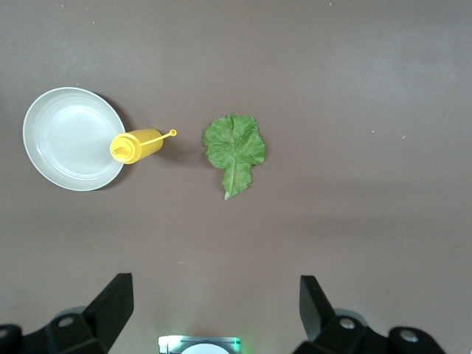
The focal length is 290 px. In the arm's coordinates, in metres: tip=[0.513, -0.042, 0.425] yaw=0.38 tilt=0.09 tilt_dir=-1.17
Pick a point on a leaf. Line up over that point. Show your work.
Leaf: pixel (234, 145)
Spot straight below the gripper: (229, 166)
Gap right in the picture ≈ 0.011 m
Gap up in the picture ≈ 0.040 m
Picture right, in the arm's axes = (cos(yaw), sin(yaw)) = (cos(0.38), sin(0.38)) = (0.929, 0.371)
Picture up, in the arm's axes = (-sin(yaw), cos(yaw)) = (-0.371, 0.929)
Move = gap right × picture right + gap up × picture up = 0.011 × (0.929, 0.371) + 0.040 × (-0.371, 0.929) = (-0.005, 0.041) m
Goal = tip + move = (0.513, -0.042) + (-0.005, 0.041) = (0.508, -0.001) m
Distance to move = √((-0.005)² + 0.041²) = 0.041 m
Lined up to begin with (within 0.02 m)? 0.041 ≥ 0.02, so no
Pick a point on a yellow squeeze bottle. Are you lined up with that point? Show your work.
Yellow squeeze bottle: pixel (130, 147)
Spot straight below the gripper: (229, 166)
Gap right in the picture ≈ -0.144 m
Gap up in the picture ≈ 0.053 m
Picture right, in the arm's axes = (cos(yaw), sin(yaw)) = (cos(0.38), sin(0.38)) = (0.929, 0.371)
Picture up, in the arm's axes = (-sin(yaw), cos(yaw)) = (-0.371, 0.929)
Move = gap right × picture right + gap up × picture up = -0.144 × (0.929, 0.371) + 0.053 × (-0.371, 0.929) = (-0.153, -0.004) m
Goal = tip + move = (0.513, -0.042) + (-0.153, -0.004) = (0.360, -0.046) m
Distance to move = √((-0.153)² + (-0.004)²) = 0.153 m
Lined up (within 0.02 m)? 0.153 ≥ 0.02, so no
